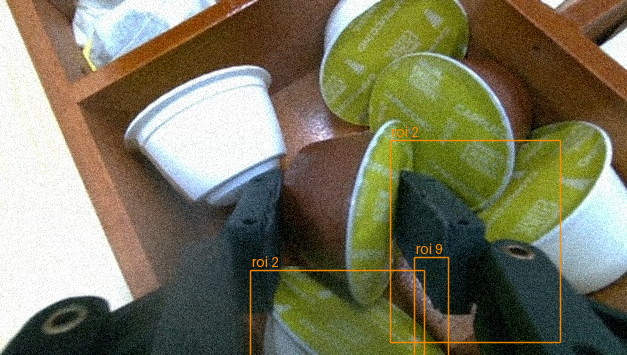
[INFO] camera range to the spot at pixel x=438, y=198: 7.4 centimeters.
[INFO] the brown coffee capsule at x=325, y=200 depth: 7.6 centimeters.
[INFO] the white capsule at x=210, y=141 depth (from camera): 9.3 centimeters.
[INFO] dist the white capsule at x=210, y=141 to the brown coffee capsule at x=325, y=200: 4.0 centimeters.
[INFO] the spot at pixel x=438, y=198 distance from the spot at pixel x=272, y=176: 4.3 centimeters.
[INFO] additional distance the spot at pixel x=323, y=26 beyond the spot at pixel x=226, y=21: 2.5 centimeters.
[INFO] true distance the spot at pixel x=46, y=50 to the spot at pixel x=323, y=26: 9.2 centimeters.
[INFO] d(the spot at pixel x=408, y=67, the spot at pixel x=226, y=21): 5.8 centimeters.
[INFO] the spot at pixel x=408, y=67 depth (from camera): 9.8 centimeters.
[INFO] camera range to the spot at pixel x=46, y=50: 9.8 centimeters.
